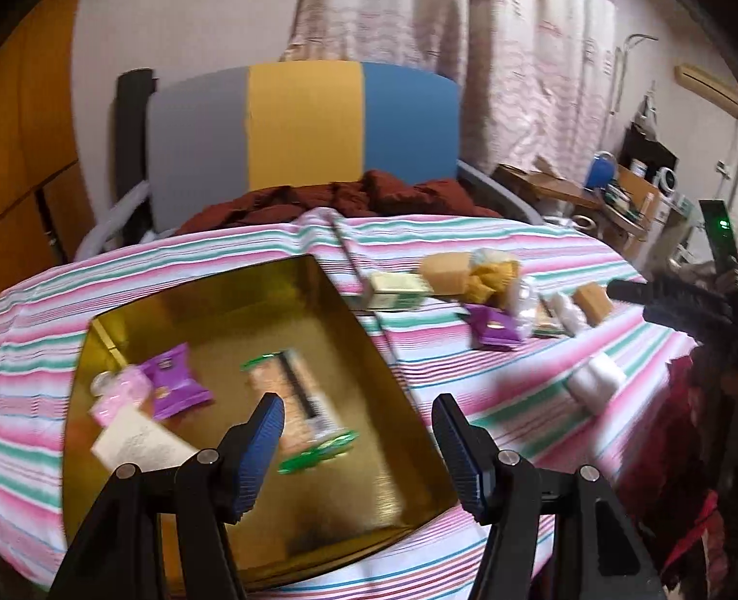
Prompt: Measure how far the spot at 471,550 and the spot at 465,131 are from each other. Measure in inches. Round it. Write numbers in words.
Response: Fifty inches.

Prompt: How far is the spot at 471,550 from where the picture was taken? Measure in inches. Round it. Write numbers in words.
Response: Six inches.

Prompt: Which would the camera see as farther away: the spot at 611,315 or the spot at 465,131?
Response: The spot at 465,131.

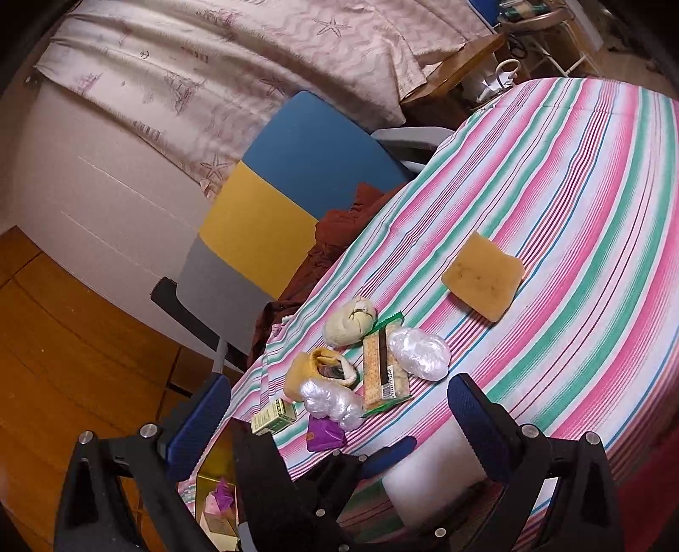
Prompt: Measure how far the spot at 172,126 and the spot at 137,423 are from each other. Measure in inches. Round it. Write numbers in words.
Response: Fifty-seven inches.

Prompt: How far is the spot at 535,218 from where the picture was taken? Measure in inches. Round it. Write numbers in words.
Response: Eight inches.

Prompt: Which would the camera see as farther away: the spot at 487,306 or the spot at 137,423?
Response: The spot at 137,423.

